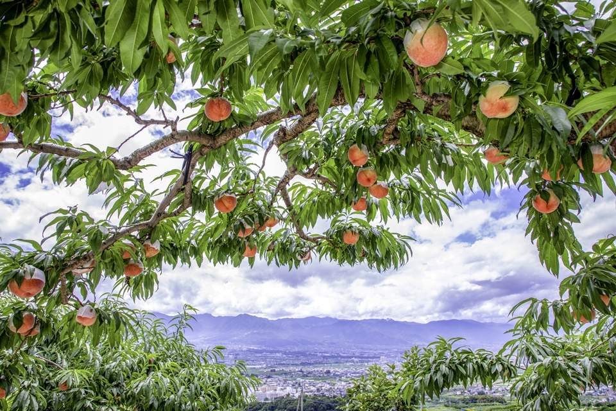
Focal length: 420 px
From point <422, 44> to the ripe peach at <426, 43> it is 6 millimetres.
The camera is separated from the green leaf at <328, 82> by 753 millimetres.
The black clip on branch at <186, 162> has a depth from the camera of 1383 millimetres.
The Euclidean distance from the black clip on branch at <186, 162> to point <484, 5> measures 1046 millimetres.
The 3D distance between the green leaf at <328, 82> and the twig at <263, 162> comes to 765 millimetres.
